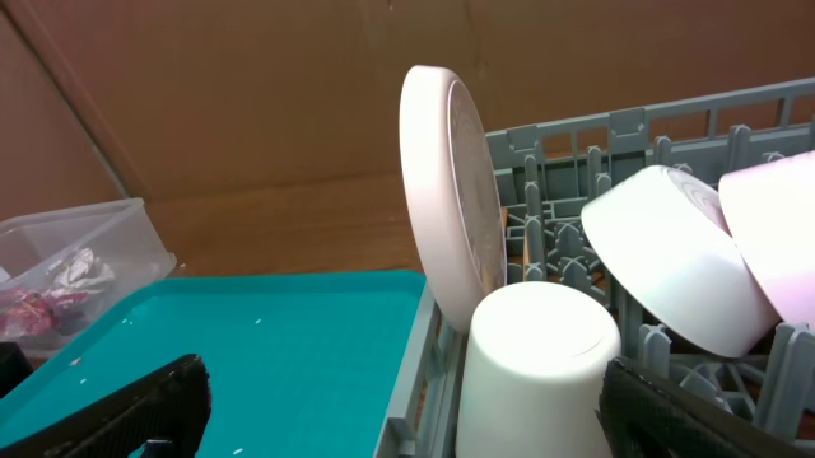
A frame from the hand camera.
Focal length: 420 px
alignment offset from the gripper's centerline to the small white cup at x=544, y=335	Right by 5.2 cm, down by 2.8 cm.
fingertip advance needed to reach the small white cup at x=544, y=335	5.0 cm.
